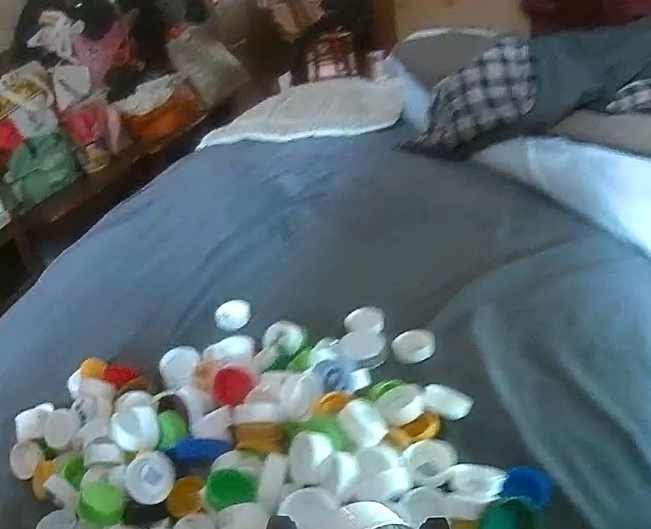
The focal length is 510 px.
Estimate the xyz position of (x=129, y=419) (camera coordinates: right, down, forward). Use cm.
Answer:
(-14.0, 10.3, 33.2)

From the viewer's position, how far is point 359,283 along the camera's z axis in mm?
522

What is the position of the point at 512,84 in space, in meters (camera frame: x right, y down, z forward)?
(0.285, -0.302, 0.747)

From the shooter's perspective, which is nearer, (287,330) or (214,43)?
(287,330)

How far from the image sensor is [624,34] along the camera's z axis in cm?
86.4

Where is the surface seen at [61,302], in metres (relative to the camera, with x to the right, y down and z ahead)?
(-0.334, 0.031, 0.589)

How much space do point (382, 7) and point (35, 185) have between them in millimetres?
1336

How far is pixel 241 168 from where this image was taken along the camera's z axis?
2.928 feet

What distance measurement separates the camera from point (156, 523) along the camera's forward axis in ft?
0.931

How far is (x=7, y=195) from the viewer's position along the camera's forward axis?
4.337ft

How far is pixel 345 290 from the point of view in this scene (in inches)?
20.26

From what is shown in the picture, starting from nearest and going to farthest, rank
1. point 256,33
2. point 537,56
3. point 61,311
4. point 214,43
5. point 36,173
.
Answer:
point 61,311, point 537,56, point 36,173, point 214,43, point 256,33

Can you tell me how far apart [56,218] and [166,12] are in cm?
112.7

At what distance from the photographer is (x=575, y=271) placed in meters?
0.502

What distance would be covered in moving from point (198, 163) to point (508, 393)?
0.766m

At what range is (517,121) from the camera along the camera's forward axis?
0.742 m

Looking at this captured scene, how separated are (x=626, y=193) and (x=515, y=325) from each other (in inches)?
12.09

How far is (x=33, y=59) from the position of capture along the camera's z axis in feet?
4.725

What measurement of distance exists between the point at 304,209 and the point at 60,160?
114.1 centimetres

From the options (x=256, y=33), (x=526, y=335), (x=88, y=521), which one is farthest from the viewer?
(x=256, y=33)

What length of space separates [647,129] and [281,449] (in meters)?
0.732

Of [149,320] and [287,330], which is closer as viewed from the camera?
[287,330]
